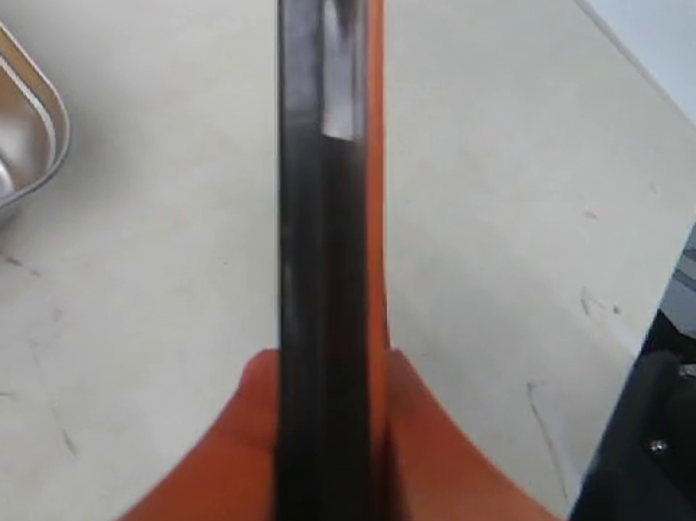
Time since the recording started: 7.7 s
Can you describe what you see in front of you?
I'm looking down at a pale, scuffed surface with a few dark marks on it. A black and orange object, close to the camera and blurry, runs down the middle of my view. Part of a shiny metal container shows at the left, and something black is at the lower right.

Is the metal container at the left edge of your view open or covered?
Open at the top

The spot @ (x=325, y=162) is how far from the camera? In mm, please. A rough figure will do. Digits only.
79

which of the spot @ (x=29, y=119) and the surface at (x=179, y=184) does the camera see from farther away
surface at (x=179, y=184)

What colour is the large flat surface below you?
Off-white

Which would the camera see as farther away: the surface at (x=199, y=243) or the surface at (x=355, y=163)?
surface at (x=199, y=243)

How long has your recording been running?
7.7 seconds

What is the true 3D distance from the spot @ (x=325, y=162) to the spot @ (x=29, y=119)? In mm, please. A rough figure will do. Digits only.
265

